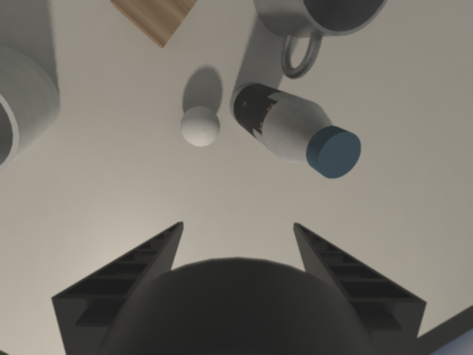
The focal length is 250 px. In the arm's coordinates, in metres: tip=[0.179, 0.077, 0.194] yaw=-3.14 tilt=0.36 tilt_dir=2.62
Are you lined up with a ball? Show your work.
Ball: pixel (200, 126)
Where the gripper would land: (198, 145)
Gap right in the picture ≈ 0.002 m
Gap up in the picture ≈ 0.022 m
Picture right, in the arm's axes = (cos(yaw), sin(yaw)) = (cos(-3.14), sin(-3.14)) = (-1.000, -0.002)
Picture up, in the arm's axes = (-sin(yaw), cos(yaw)) = (0.002, -1.000)
Move = gap right × picture right + gap up × picture up = 0.002 × (-1.000, -0.002) + 0.022 × (0.002, -1.000) = (-0.002, -0.022) m
New position = tip + move = (0.179, 0.077) + (-0.002, -0.022) = (0.177, 0.055) m
Distance to move = √((-0.002)² + (-0.022)²) = 0.022 m
Lined up (within 0.02 m)? 0.022 ≥ 0.02, so no
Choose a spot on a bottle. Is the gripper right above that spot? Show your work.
Bottle: pixel (295, 129)
Where the gripper would land: (198, 145)
Gap right in the picture ≈ 0.051 m
Gap up in the picture ≈ 0.040 m
Picture right, in the arm's axes = (cos(yaw), sin(yaw)) = (cos(-3.14), sin(-3.14)) = (-1.000, -0.002)
Picture up, in the arm's axes = (-sin(yaw), cos(yaw)) = (0.002, -1.000)
Move = gap right × picture right + gap up × picture up = 0.051 × (-1.000, -0.002) + 0.040 × (0.002, -1.000) = (-0.051, -0.040) m
New position = tip + move = (0.179, 0.077) + (-0.051, -0.040) = (0.128, 0.037) m
Distance to move = √((-0.051)² + (-0.040)²) = 0.065 m
Lined up (within 0.02 m)? 0.065 ≥ 0.02, so no
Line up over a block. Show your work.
Block: pixel (155, 16)
Where the gripper would land: (198, 145)
Gap right in the picture ≈ -0.027 m
Gap up in the picture ≈ 0.108 m
Picture right, in the arm's axes = (cos(yaw), sin(yaw)) = (cos(-3.14), sin(-3.14)) = (-1.000, -0.002)
Picture up, in the arm's axes = (-sin(yaw), cos(yaw)) = (0.002, -1.000)
Move = gap right × picture right + gap up × picture up = -0.027 × (-1.000, -0.002) + 0.108 × (0.002, -1.000) = (0.027, -0.108) m
New position = tip + move = (0.179, 0.077) + (0.027, -0.108) = (0.206, -0.031) m
Distance to move = √(0.027² + (-0.108)²) = 0.111 m
Already lined up (within 0.02 m)? 0.111 ≥ 0.02, so no
